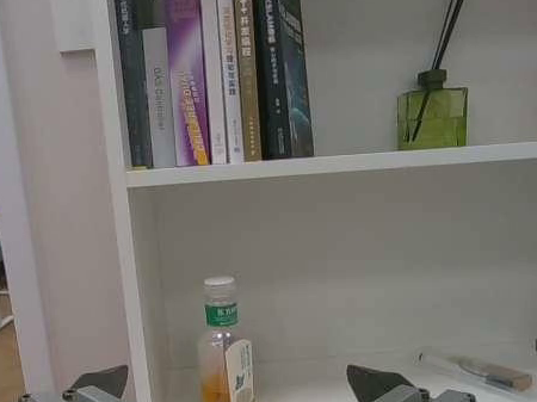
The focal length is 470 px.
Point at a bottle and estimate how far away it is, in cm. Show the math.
Pixel: (224, 352)
Edge pixels: (199, 347), (250, 344)
Apparent size = sqrt((250 - 199)**2 + (347 - 344)**2) = 51 px
Physical size ~ 6.5 cm
Distance from the camera = focal length * physical size / apparent size = 470 * 6.5 / 51 = 59.9 cm
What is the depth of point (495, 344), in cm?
81.7
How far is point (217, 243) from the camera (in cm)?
78.1
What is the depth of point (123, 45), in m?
0.54
